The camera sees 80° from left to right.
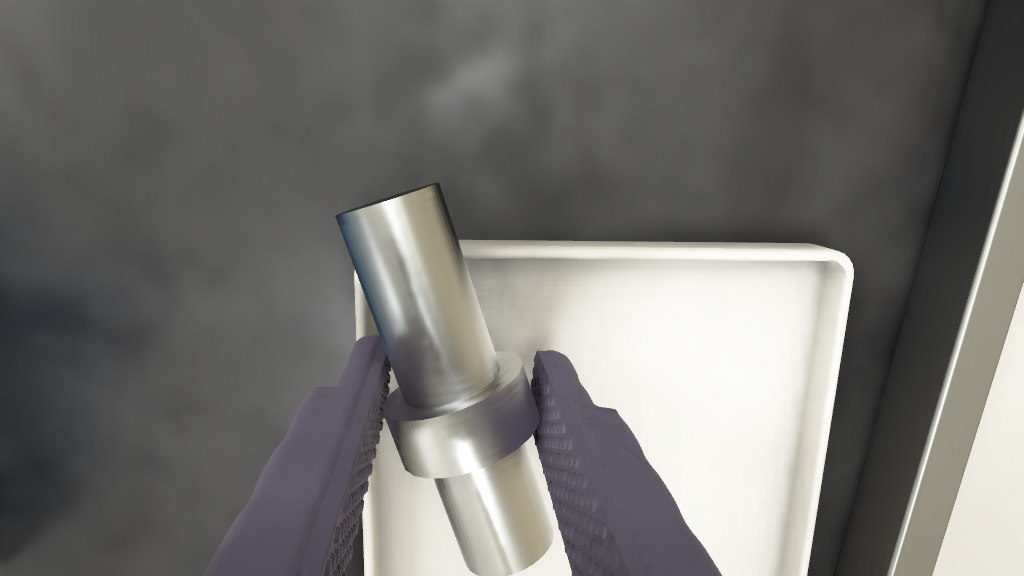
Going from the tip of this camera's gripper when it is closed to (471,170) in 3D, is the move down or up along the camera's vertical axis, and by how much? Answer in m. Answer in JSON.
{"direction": "up", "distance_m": 0.073}

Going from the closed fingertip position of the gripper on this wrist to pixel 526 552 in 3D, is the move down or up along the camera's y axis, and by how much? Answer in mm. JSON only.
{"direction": "down", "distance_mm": 49}

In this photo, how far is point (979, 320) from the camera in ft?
0.73

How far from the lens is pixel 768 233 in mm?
240

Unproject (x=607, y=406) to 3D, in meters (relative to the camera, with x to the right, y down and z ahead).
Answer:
(0.038, 0.048, 0.246)

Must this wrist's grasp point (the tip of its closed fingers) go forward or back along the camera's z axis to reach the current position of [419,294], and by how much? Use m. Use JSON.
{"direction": "back", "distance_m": 0.043}

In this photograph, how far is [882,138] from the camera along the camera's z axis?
0.24m

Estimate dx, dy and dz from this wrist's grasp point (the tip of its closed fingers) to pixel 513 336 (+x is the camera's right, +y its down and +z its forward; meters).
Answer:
(0.018, -0.011, 0.030)

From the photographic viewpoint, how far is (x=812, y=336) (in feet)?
0.80

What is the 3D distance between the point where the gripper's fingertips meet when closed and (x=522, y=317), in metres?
0.04

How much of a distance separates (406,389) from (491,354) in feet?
0.09

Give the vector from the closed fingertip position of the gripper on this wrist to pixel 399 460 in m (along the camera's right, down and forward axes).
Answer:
(-0.028, 0.038, 0.037)

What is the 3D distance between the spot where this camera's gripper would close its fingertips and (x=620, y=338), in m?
0.07

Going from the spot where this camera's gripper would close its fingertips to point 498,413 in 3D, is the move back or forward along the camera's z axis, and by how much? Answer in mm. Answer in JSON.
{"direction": "back", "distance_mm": 38}

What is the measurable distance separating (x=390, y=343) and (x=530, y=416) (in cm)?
4.5

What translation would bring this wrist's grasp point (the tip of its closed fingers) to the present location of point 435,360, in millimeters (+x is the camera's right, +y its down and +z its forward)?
(-4, -10, -39)

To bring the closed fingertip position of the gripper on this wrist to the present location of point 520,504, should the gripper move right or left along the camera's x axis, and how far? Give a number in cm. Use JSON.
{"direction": "right", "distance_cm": 1.9}

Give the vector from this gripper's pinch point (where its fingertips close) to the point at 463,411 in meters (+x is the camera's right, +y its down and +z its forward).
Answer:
(0.004, 0.003, -0.043)

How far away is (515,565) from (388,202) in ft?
0.37

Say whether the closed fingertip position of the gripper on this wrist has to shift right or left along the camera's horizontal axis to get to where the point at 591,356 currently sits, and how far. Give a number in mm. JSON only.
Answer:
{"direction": "right", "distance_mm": 48}
